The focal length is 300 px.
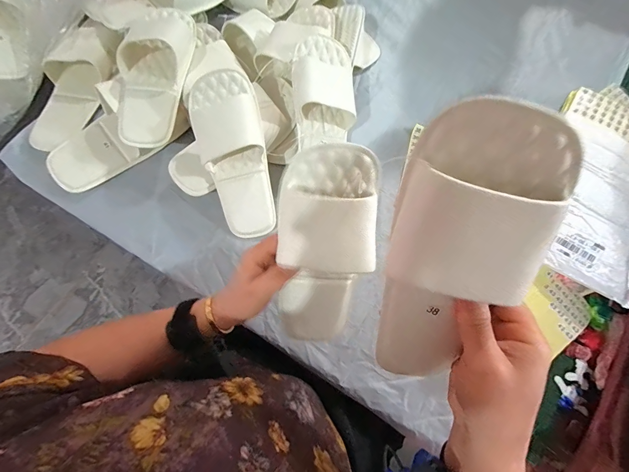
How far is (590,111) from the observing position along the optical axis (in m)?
0.517

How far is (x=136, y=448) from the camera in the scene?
0.702ft

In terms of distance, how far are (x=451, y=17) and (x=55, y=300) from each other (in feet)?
4.782

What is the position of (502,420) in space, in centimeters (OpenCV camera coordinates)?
(12.6, 12.4, 20.4)

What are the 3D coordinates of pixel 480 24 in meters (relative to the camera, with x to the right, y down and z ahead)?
(0.332, -0.424, 0.607)

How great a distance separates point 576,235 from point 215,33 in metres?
0.665

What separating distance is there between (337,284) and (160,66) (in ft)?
1.455

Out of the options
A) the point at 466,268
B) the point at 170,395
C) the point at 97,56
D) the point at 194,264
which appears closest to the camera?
the point at 466,268

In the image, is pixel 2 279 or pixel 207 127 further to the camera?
pixel 2 279

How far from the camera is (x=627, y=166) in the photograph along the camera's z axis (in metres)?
0.491

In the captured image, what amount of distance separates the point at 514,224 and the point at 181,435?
275 millimetres

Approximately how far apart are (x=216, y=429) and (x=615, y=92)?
32.34 inches

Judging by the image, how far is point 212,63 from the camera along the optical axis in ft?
1.639

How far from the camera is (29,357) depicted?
30.7 cm

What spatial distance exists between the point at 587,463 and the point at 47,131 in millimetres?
911

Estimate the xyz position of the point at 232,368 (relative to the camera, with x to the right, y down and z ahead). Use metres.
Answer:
(-0.093, 0.151, 0.345)

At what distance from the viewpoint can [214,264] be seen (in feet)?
1.597

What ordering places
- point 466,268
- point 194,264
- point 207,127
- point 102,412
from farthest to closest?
point 194,264 → point 207,127 → point 102,412 → point 466,268

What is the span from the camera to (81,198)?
0.494m

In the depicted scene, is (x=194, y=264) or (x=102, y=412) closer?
(x=102, y=412)

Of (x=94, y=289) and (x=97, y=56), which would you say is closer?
(x=97, y=56)

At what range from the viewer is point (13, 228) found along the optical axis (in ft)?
3.859

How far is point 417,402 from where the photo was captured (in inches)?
16.81
